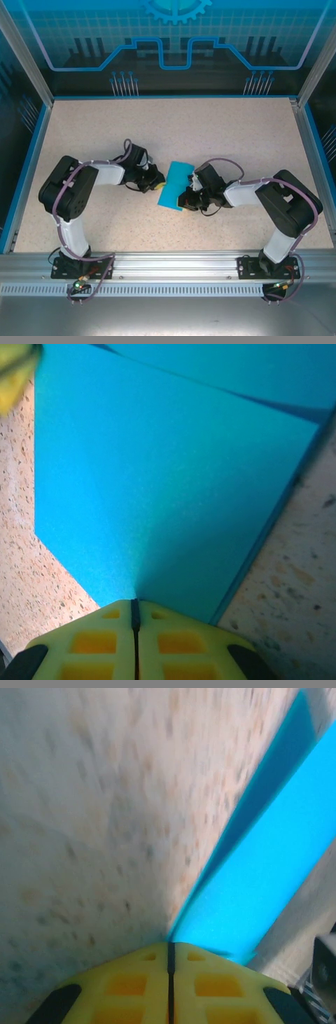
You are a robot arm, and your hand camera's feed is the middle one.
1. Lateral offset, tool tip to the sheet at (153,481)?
right: 0.4 centimeters
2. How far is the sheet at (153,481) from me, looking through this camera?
7.4 centimeters
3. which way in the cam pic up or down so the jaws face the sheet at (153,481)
up
